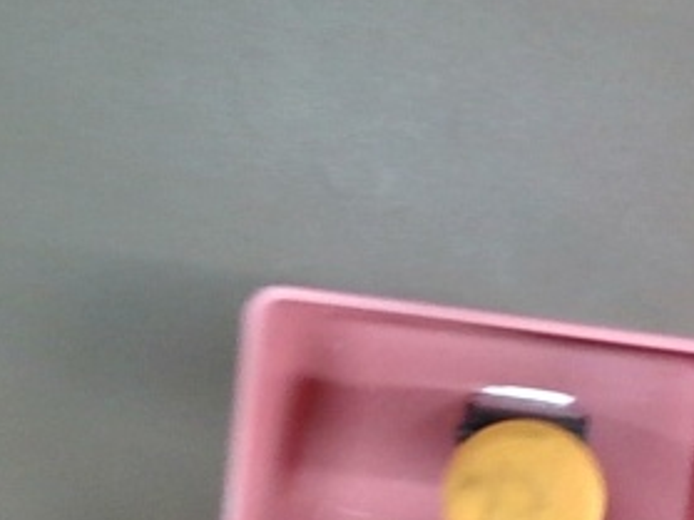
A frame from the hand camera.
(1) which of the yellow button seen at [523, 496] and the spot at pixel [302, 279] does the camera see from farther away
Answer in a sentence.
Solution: Of the yellow button seen at [523, 496] and the spot at pixel [302, 279], the one farther from the camera is the spot at pixel [302, 279].
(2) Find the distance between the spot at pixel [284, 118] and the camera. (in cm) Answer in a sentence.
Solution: From the viewpoint of this photo, the spot at pixel [284, 118] is 31.1 cm away.
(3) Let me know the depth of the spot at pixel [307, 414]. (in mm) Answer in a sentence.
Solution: The camera sees the spot at pixel [307, 414] at a depth of 312 mm.
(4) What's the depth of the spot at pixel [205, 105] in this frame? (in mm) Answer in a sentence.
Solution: Looking through the camera, the spot at pixel [205, 105] is about 313 mm away.
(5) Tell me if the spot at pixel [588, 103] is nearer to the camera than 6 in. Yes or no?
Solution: no
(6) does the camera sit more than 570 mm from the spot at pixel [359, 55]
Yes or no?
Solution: no
